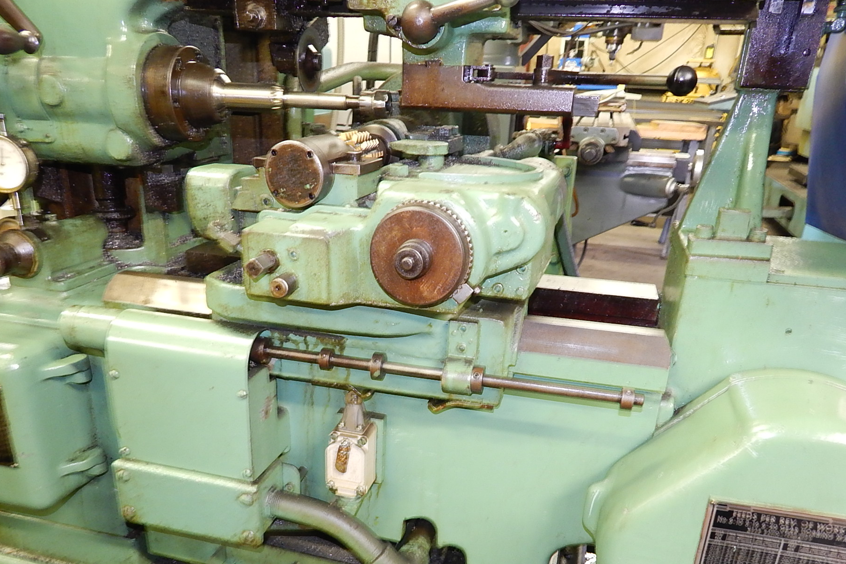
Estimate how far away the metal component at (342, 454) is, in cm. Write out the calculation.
Endpoints: (345, 440), (340, 472)
Physical size: about 3.3 cm
Apparent size = sqrt((345 - 340)^2 + (472 - 440)^2) = 32 px
Focal length: about 710 px
Distance from the camera = focal length * physical size / apparent size = 710 * 3.3 / 32 = 73.2 cm
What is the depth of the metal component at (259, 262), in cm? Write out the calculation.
Endpoints: (247, 273), (277, 255)
Physical size: about 3.3 cm
Apparent size = sqrt((277 - 247)^2 + (273 - 255)^2) = 35 px
Distance from the camera = focal length * physical size / apparent size = 710 * 3.3 / 35 = 66.9 cm
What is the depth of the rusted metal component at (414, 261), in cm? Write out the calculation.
Endpoints: (421, 202), (420, 307)
Physical size: about 9.4 cm
Apparent size = sqrt((421 - 420)^2 + (307 - 202)^2) = 105 px
Distance from the camera = focal length * physical size / apparent size = 710 * 9.4 / 105 = 63.6 cm
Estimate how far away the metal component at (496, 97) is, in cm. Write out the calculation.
Endpoints: (401, 90), (597, 101)
Physical size: about 23.0 cm
Apparent size = sqrt((597 - 401)^2 + (101 - 90)^2) = 196 px
Distance from the camera = focal length * physical size / apparent size = 710 * 23.0 / 196 = 83.3 cm
